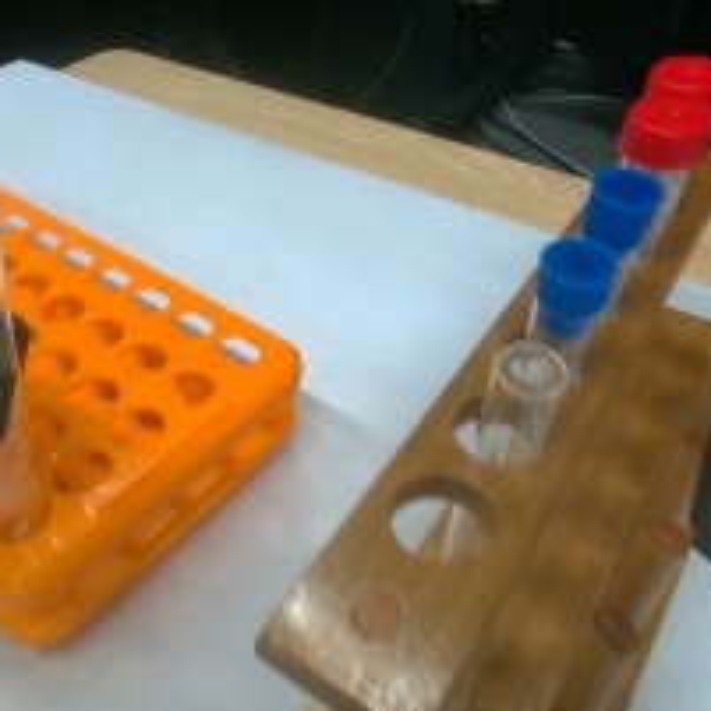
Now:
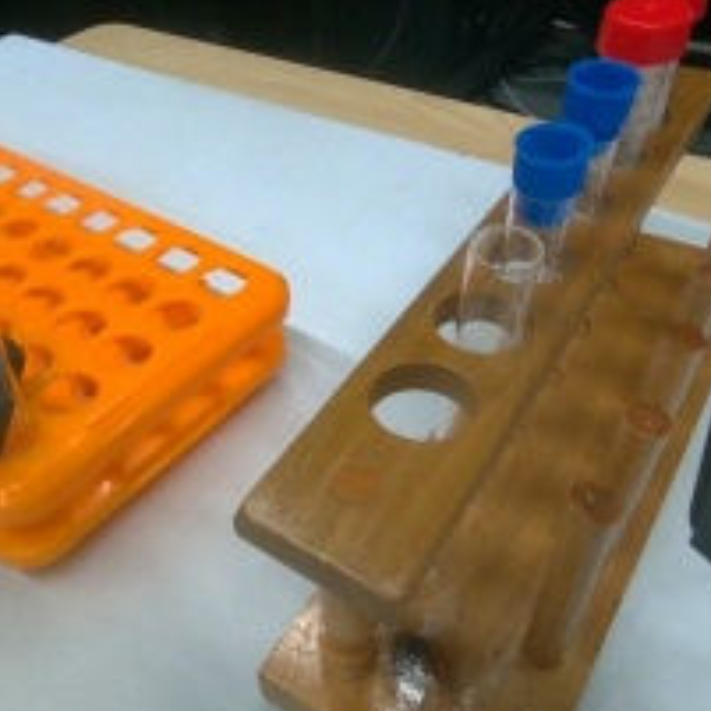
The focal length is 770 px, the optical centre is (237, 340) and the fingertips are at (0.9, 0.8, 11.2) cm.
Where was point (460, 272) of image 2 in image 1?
[482, 380]
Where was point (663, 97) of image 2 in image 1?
[681, 190]
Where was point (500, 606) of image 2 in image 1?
[510, 704]
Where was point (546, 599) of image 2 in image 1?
out of view
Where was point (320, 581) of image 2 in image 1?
out of view
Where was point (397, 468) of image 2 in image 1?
[420, 595]
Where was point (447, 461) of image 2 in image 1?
[469, 588]
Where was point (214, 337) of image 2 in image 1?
[227, 414]
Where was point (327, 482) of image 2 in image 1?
[350, 609]
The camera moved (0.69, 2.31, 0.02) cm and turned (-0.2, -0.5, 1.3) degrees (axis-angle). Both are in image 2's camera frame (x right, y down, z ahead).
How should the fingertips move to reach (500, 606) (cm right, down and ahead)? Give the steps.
In image 1: (510, 704)
Lens distortion: small
Without the rotation = (510, 704) rotated by (0.2, 0.5, -1.3) degrees = (525, 696)
Shift in y = 696 − 606 = 90 px
Pixels from centre = 696 − 340 = 356 px
Depth = (focal length × move down − pixels from centre × move ahead) ÷ shift = (770 × 2.31 − 356 × 0.02) ÷ 90 = (1778.7 − 7.12) ÷ 90 = 1771.58 ÷ 90 = 19.7 cm
Right of the camera = (x − centre x) × depth ÷ focal length = (500 − 237) × 19.7 ÷ 770 = 6.7 cm
Down from the camera = (y − centre y) × depth ÷ focal length = (606 − 340) × 19.7 ÷ 770 = 6.8 cm
Offset = (right, down, depth) − fingertips = (6.7, 6.8, 19.7) − (0.9, 0.8, 11.2) = (5.8, 6.0, 8.5) cm
Between the fingers? no
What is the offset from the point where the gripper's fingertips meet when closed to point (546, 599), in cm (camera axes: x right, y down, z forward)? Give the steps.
In image 1: out of view, so can't triangulate
Estimated depth ≈ 17.1 cm
Right of the camera = (x − centre x) × depth ÷ focal length = (546 − 237) × 17.1 ÷ 770 = 6.9 cm
Down from the camera = (y − centre y) × depth ÷ focal length = (599 − 340) × 17.1 ÷ 770 = 5.8 cm
Offset = (right, down, depth) − fingertips = (6.9, 5.8, 17.1) − (0.9, 0.8, 11.2) = (6.0, 5.0, 5.9) cm
Between the fingers? no
